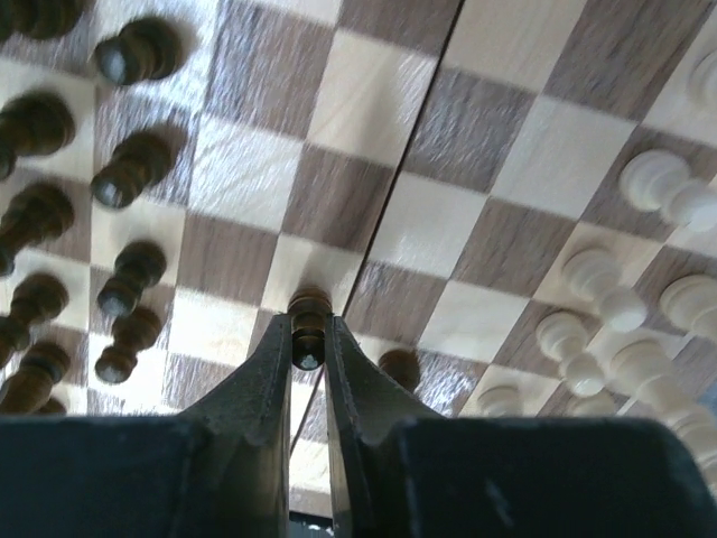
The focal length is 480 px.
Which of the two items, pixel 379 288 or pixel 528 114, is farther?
pixel 379 288

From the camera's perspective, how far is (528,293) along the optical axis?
0.547 feet

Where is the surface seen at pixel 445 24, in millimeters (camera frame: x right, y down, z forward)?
(21, -61, 122)

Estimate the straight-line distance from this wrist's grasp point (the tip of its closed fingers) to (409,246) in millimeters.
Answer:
41

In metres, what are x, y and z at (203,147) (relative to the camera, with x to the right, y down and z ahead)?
(-0.045, -0.035, 0.136)

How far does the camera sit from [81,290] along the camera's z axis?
0.16 m

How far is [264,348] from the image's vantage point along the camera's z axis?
0.368 feet

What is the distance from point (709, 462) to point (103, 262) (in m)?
0.19

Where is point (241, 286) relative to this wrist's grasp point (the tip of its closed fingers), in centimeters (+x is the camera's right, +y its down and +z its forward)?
(-2.5, -1.2, 1.3)

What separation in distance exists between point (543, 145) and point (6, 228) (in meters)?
0.15

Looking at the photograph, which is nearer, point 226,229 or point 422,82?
point 422,82

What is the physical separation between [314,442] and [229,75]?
0.490ft

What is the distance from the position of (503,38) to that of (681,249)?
0.296 ft

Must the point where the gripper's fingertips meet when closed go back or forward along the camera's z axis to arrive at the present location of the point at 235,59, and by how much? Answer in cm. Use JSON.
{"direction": "back", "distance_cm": 2.4}

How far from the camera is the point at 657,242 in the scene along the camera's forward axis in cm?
15.8

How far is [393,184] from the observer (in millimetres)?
144

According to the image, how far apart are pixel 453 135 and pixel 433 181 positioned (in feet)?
0.05

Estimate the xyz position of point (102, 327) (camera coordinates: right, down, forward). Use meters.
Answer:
(-0.095, 0.022, 0.170)

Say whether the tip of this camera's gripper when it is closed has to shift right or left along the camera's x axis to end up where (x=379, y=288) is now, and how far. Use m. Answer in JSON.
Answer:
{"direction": "right", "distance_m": 0.022}

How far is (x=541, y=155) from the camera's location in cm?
14.1

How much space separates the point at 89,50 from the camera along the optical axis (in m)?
0.12

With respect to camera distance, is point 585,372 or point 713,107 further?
point 585,372

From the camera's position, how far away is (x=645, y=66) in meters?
0.13

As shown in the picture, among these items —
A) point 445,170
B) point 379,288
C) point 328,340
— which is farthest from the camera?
point 379,288

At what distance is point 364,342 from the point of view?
176 mm

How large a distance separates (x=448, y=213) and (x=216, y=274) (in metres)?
0.08

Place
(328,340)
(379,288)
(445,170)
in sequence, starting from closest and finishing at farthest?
1. (328,340)
2. (445,170)
3. (379,288)
